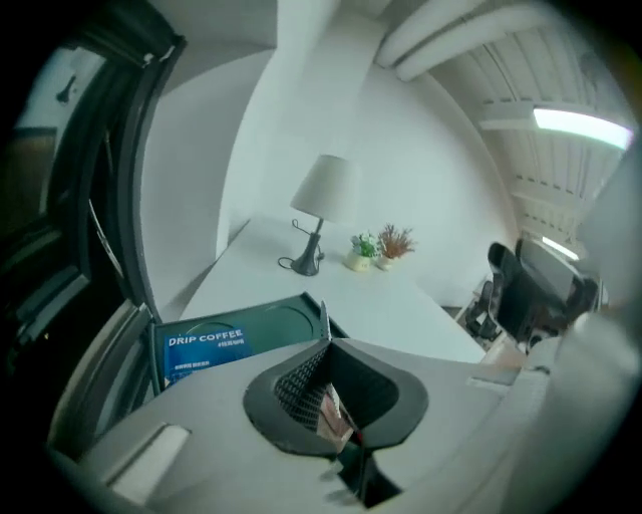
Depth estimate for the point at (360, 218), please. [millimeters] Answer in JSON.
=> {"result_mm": 1184}
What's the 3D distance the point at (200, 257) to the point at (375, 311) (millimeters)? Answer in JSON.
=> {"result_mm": 559}
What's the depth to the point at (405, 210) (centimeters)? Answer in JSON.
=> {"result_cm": 124.1}
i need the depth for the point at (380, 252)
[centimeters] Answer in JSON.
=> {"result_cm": 67.6}
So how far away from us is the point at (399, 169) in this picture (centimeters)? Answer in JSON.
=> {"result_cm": 106.2}
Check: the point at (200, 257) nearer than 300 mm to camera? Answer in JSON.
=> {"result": false}
